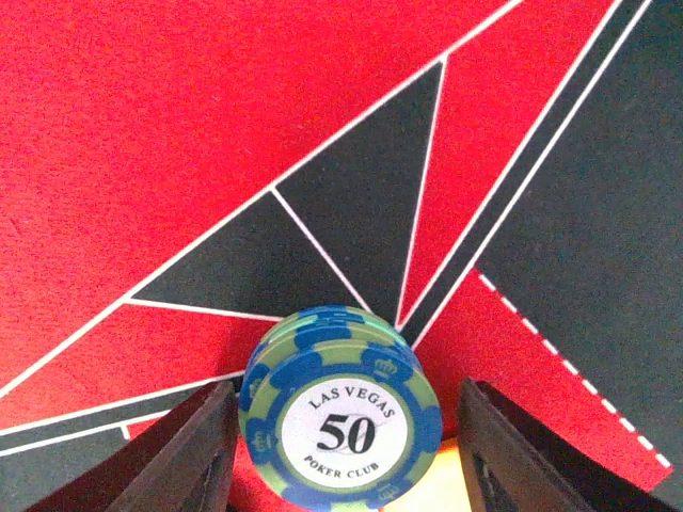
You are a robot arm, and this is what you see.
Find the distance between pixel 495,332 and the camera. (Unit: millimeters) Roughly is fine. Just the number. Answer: 95
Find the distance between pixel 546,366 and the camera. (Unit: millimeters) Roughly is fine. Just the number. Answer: 98
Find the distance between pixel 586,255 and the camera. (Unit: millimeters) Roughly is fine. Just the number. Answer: 92
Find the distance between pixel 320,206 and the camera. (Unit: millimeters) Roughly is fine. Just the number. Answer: 87
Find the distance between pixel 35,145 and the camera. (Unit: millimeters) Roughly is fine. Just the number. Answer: 81
